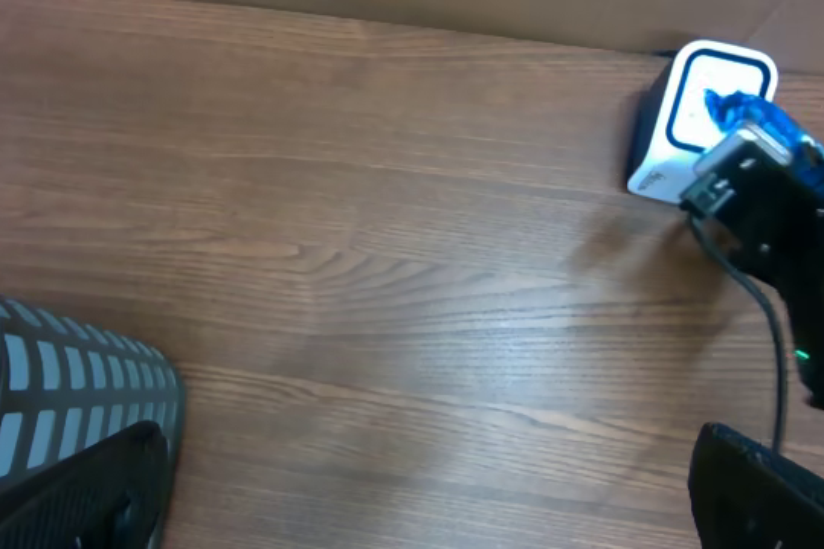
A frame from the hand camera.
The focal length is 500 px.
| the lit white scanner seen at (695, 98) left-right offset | right: 23 centimetres |
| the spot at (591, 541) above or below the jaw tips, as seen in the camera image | below |
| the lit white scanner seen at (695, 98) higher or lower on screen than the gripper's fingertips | higher |
